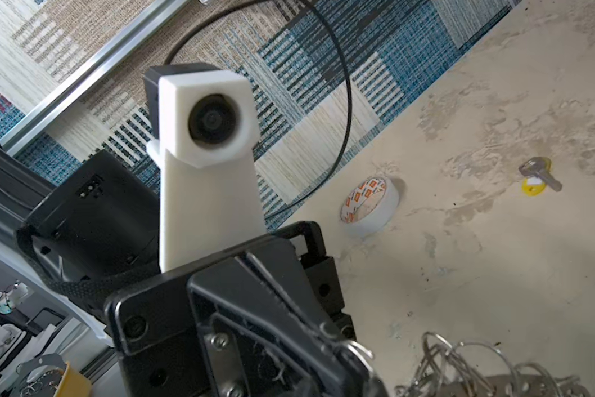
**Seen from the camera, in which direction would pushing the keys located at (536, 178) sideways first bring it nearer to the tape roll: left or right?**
Left.

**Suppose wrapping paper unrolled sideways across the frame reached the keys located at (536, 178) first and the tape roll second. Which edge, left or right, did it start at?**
Right.

